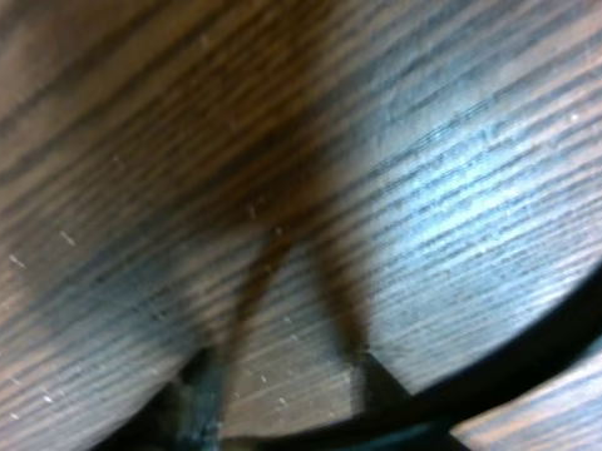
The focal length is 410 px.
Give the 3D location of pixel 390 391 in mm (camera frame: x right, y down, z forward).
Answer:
(16, 30, 73)

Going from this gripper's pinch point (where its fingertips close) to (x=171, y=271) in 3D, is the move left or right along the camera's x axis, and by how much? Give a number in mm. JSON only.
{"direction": "left", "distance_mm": 23}

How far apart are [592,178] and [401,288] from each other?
0.129 feet

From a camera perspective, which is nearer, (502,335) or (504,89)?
(504,89)

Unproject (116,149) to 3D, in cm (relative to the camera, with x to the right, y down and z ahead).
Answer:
(-3.0, -1.2, 6.6)

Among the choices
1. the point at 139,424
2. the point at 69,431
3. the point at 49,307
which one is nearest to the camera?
the point at 139,424

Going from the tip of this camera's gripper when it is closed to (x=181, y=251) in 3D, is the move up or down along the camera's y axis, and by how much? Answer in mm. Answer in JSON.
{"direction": "up", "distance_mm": 29}

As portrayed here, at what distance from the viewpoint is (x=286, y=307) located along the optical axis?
8.8 centimetres

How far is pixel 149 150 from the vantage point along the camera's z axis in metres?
0.066

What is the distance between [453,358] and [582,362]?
0.108 feet

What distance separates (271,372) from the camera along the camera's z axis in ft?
0.330

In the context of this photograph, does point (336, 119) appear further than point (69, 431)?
No

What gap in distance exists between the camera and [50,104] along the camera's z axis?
6.1cm

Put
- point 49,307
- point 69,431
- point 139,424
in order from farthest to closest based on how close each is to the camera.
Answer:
point 69,431 → point 49,307 → point 139,424

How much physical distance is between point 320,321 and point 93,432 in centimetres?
7.9

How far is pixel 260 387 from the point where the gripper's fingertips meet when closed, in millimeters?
14

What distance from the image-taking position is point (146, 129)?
6.4 cm

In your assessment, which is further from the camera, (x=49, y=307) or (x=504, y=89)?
(x=49, y=307)

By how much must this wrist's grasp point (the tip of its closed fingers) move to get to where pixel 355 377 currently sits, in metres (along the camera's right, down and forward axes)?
(0.017, 0.004, 0.006)

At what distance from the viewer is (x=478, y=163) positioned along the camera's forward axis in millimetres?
69

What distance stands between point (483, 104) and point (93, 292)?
8.1cm

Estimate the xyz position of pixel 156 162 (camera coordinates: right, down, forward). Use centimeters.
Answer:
(-2.4, -1.1, 6.7)

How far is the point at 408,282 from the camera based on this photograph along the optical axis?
8.4 centimetres

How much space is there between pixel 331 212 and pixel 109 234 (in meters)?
0.042

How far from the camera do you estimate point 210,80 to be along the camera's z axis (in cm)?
6.0

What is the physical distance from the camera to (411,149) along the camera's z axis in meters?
0.068

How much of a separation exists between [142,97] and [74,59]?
0.010 metres
